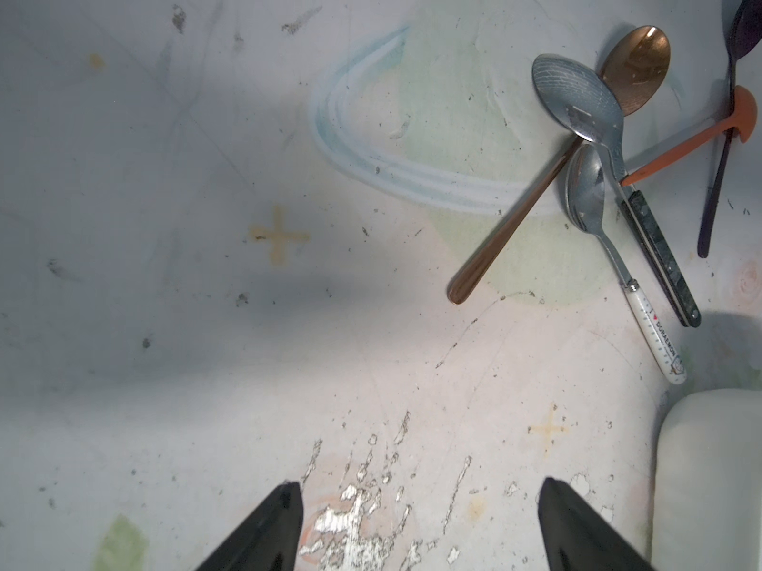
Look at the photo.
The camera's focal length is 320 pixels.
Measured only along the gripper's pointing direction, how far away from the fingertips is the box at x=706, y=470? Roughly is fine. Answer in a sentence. The approach depth from the fingertips to the box at x=706, y=470 is about 3 inches.
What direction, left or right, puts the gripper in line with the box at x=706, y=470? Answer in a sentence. With respect to the fingers, the box at x=706, y=470 is located on the right.
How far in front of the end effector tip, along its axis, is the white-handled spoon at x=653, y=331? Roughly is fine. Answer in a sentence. Counting only the direction the gripper points, the white-handled spoon at x=653, y=331 is ahead of the jaw tips by 5 inches.
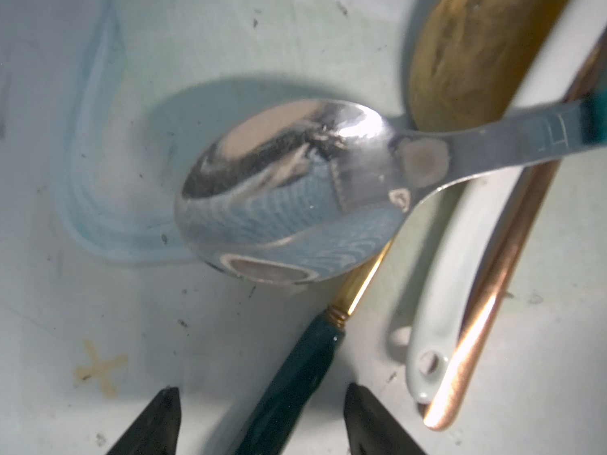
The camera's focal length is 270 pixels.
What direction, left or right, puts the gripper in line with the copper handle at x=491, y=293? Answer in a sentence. With respect to the fingers, the copper handle at x=491, y=293 is located on the right.
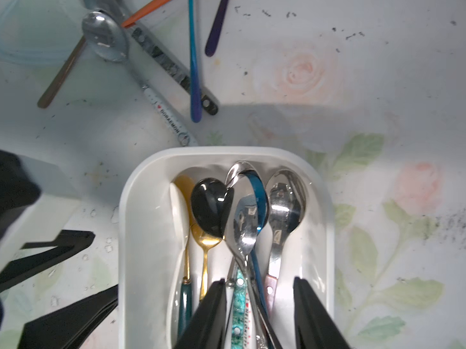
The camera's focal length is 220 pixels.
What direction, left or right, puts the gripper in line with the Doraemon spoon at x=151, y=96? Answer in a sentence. With respect to the fingers, the Doraemon spoon at x=151, y=96 is located on the left.
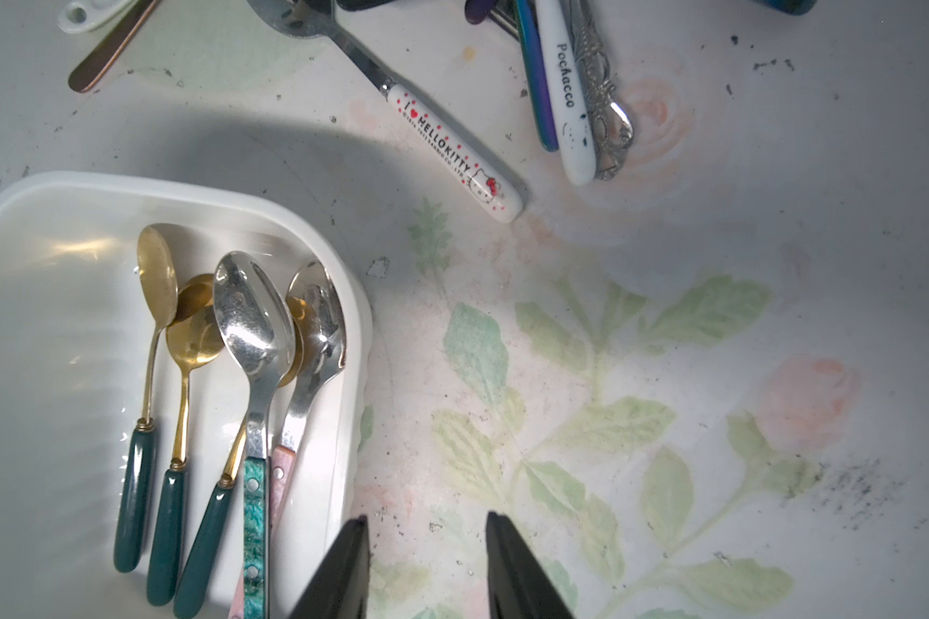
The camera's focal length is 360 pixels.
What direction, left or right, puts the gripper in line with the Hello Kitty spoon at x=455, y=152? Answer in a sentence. With respect to the fingers, the Hello Kitty spoon at x=455, y=152 is located on the right.
